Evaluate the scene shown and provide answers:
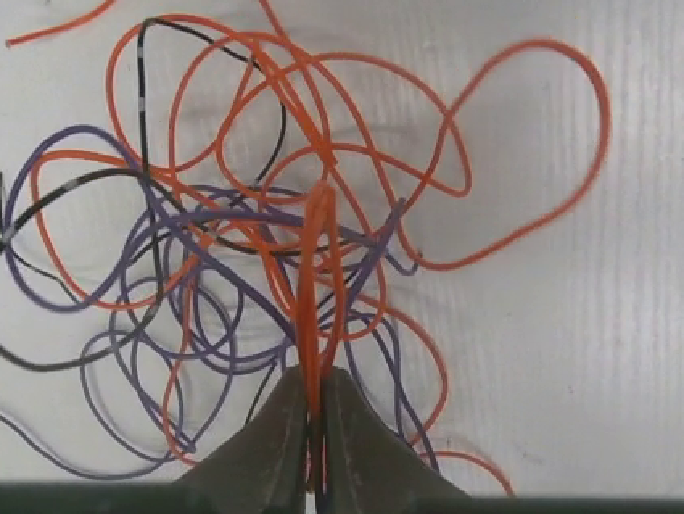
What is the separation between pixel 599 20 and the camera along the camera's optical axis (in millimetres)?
196

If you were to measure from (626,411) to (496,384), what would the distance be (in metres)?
0.046

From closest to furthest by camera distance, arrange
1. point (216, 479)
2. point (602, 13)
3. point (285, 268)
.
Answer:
point (216, 479) < point (602, 13) < point (285, 268)

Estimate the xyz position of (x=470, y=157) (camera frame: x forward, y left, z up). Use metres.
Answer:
(0.210, -0.042, 0.033)

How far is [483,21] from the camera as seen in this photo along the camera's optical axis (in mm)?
202

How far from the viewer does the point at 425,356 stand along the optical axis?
0.750 feet

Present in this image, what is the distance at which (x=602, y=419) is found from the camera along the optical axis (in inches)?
8.73

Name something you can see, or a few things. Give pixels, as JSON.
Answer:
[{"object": "red-orange cable", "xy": [317, 279]}]

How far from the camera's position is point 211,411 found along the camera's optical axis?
0.831 feet

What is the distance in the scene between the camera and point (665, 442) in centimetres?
21.9

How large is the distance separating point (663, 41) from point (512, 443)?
0.142 meters

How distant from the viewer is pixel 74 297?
254 mm

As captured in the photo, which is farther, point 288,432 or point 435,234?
point 435,234

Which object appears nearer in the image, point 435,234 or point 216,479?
point 216,479

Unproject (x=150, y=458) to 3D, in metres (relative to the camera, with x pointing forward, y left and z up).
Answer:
(0.263, 0.083, -0.087)

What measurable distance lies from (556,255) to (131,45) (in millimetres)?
165

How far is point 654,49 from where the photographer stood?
0.639 feet

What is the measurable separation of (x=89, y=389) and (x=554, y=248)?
0.197m
